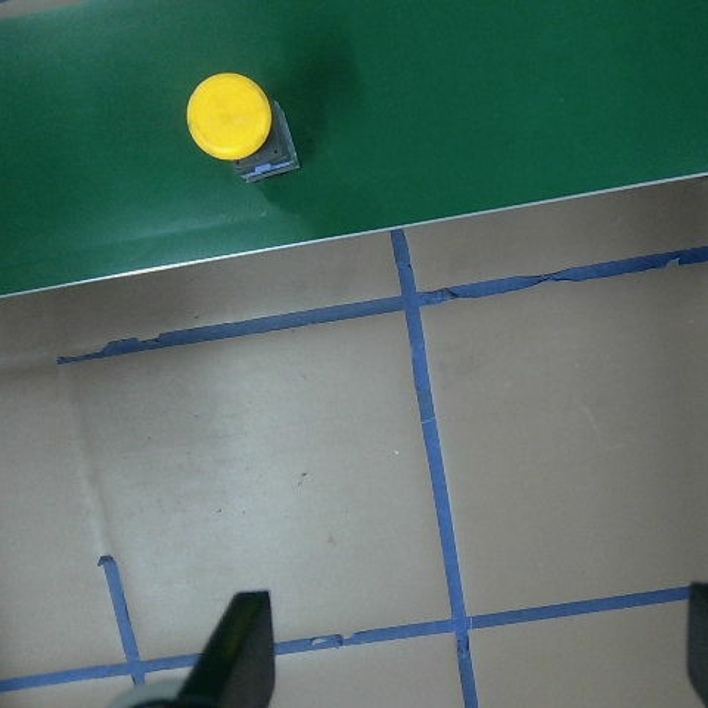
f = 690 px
[request] In the wrist view, how should the gripper be shifted to sit in line with the yellow button @ (230, 109)? In centimeters, please.
[reply] Slide 10.7cm left and 15.7cm up.
[request] how far away is the yellow button @ (230, 109) from the camera in this shot
In centimeters, please.
[reply] Maybe 33.6cm.
